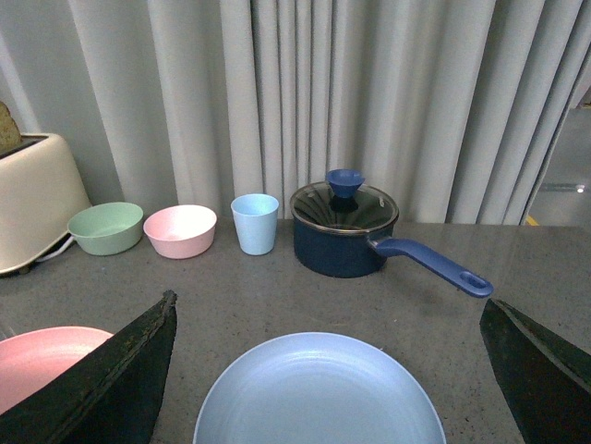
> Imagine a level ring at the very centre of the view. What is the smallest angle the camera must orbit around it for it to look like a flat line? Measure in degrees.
29 degrees
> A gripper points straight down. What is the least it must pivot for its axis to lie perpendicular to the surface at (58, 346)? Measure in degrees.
39 degrees
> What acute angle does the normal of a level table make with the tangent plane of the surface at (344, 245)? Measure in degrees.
2 degrees
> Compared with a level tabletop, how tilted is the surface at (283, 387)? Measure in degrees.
11 degrees
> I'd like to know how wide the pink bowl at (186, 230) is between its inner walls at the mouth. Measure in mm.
109 millimeters
